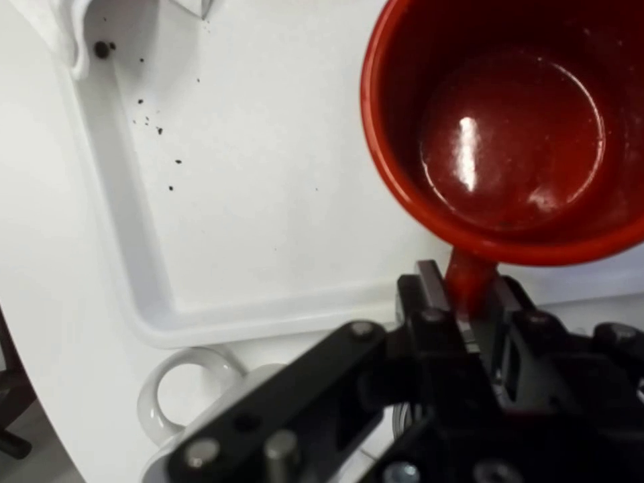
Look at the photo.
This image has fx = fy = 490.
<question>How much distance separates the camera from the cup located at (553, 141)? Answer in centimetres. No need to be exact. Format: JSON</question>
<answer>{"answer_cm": 17}</answer>
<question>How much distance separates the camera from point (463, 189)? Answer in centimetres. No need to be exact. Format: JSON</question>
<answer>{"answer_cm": 17}</answer>
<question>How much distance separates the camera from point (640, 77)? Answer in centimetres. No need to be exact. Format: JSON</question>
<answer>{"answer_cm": 14}</answer>
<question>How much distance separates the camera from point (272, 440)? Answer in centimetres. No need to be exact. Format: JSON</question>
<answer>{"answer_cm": 9}</answer>
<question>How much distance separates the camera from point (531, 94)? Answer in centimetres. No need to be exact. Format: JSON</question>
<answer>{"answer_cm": 17}</answer>
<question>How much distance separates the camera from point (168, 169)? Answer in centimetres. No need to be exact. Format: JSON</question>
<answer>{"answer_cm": 33}</answer>
